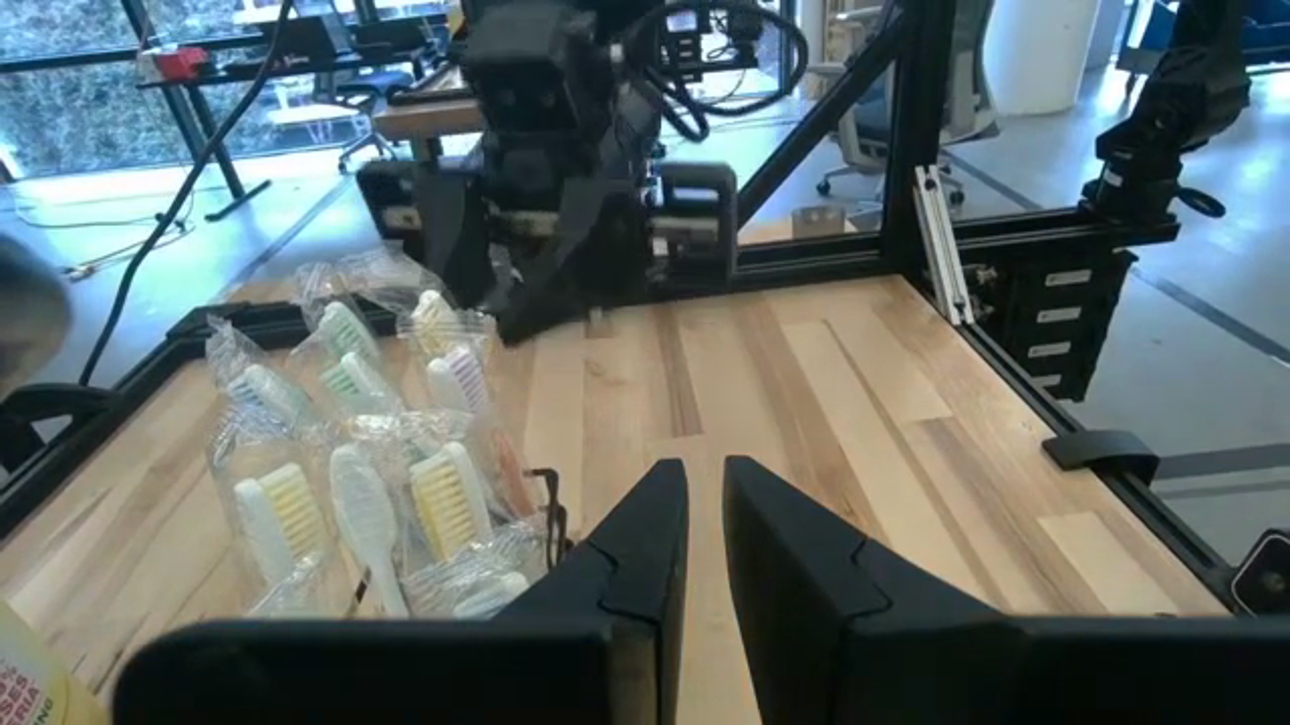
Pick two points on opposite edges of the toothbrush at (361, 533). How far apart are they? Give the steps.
True size: about 1.4 cm
Endpoints: (343, 537), (396, 526)
Apparent size = sqrt((396 - 343)^2 + (537 - 526)^2) = 54 px
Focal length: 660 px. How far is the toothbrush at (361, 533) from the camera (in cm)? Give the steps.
Depth = focal length * true size / apparent size = 660 * 1.4 / 54 = 17.1 cm
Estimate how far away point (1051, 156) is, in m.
3.232
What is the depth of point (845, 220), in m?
0.721
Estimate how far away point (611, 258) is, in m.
0.288
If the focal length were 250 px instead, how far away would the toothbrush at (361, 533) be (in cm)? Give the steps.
Depth = focal length * true size / apparent size = 250 * 1.4 / 54 = 6.5 cm
